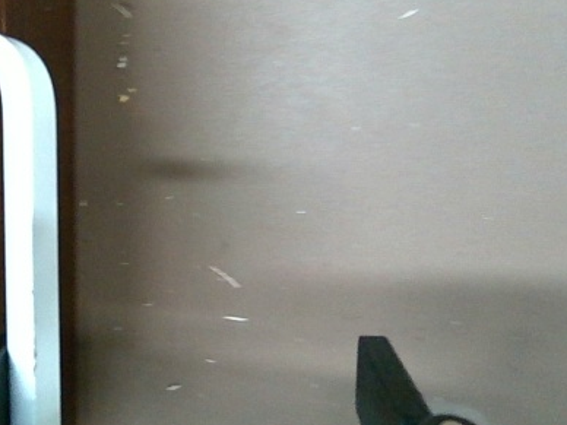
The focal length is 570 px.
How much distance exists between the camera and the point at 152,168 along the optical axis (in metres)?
0.28

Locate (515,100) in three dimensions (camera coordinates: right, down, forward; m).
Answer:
(0.099, -0.049, 0.253)

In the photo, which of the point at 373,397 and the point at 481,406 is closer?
the point at 373,397

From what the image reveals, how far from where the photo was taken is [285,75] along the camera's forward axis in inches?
10.46

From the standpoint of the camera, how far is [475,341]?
0.878 ft

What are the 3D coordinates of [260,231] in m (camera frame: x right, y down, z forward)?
(-0.012, 0.009, 0.277)

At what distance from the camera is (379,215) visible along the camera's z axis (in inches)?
10.52

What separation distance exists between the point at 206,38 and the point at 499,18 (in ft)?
0.43

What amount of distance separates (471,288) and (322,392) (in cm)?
8.5

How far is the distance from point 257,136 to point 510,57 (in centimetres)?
11.5

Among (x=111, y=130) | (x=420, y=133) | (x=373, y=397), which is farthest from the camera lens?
(x=111, y=130)

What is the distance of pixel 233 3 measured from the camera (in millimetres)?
265

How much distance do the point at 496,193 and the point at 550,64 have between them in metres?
0.06

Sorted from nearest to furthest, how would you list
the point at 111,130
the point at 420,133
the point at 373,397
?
1. the point at 373,397
2. the point at 420,133
3. the point at 111,130

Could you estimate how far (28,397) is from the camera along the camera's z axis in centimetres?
12.5

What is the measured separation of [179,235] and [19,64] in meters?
0.17

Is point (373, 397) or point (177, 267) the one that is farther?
point (177, 267)

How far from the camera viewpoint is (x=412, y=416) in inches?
4.66

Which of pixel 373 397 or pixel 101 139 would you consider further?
pixel 101 139

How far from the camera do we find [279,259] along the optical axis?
277 millimetres

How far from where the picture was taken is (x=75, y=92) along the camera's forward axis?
277 millimetres

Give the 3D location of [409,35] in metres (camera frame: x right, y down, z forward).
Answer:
(0.056, -0.079, 0.256)

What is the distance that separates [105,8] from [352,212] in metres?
0.16
